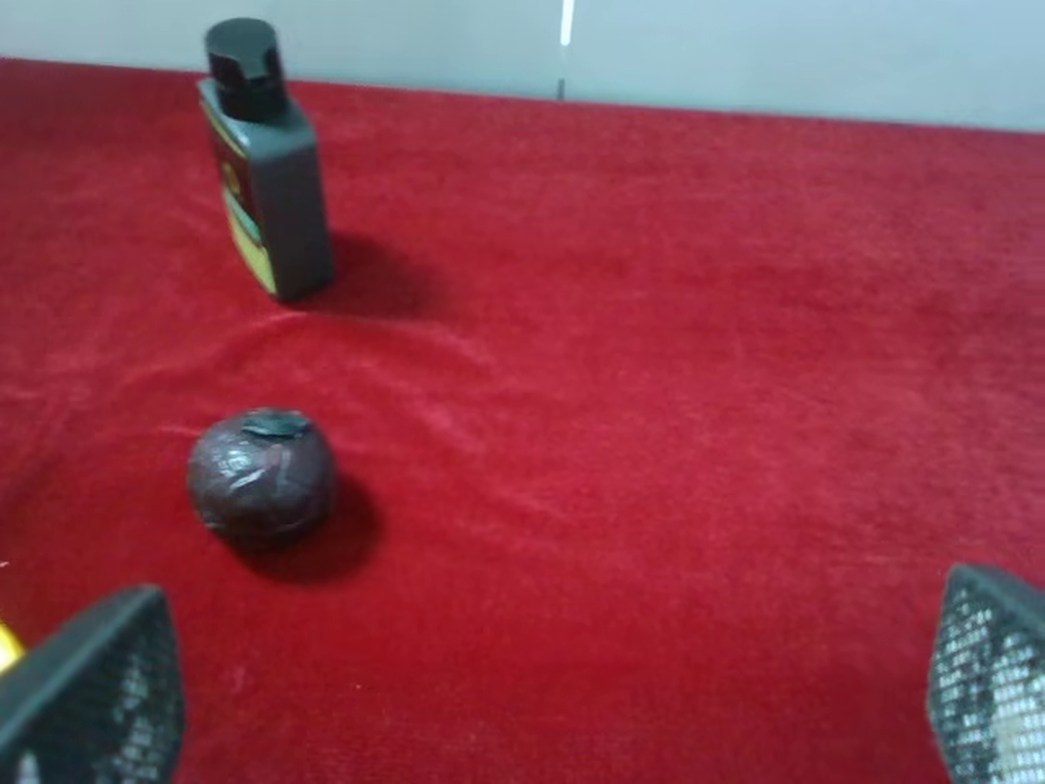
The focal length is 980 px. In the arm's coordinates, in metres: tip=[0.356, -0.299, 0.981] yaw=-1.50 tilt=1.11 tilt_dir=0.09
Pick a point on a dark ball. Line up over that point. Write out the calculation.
Dark ball: at (263, 474)
Where the gripper would land: below the picture
Offset right in the picture ≈ -0.110 m
Offset up in the picture ≈ 0.174 m
Picture right, in the arm's axes = (cos(yaw), sin(yaw)) = (cos(-1.50), sin(-1.50)) = (0.071, -0.997)
Picture up, in the arm's axes = (-sin(yaw), cos(yaw)) = (0.997, 0.071)
Move = offset right * picture right + offset up * picture up = -0.110 * (0.071, -0.997) + 0.174 * (0.997, 0.071) = (0.166, 0.122) m
New position = tip + move = (0.356, -0.299) + (0.166, 0.122) = (0.522, -0.177) m
Length of the move = sqrt(0.166^2 + 0.122^2) = 0.206 m
Lined up before moving (within 0.02 m)? 0.206 >= 0.02, so no
